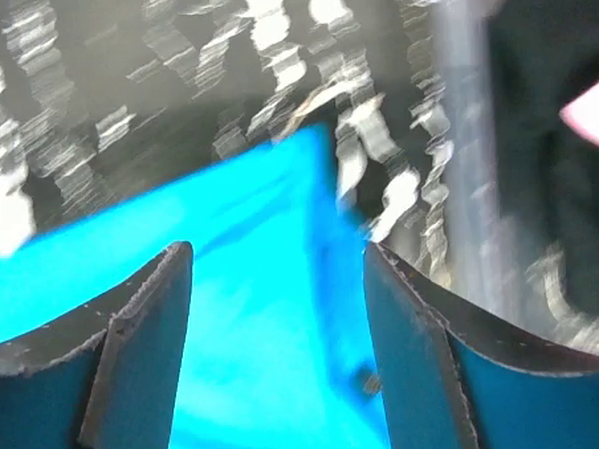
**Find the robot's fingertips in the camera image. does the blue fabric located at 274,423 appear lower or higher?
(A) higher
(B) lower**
(B) lower

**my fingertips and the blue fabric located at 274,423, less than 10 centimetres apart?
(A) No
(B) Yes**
(A) No

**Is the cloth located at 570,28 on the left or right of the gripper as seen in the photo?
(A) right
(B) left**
(A) right

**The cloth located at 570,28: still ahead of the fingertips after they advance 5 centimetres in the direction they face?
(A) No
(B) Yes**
(B) Yes

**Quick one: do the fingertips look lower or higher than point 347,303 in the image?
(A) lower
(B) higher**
(B) higher

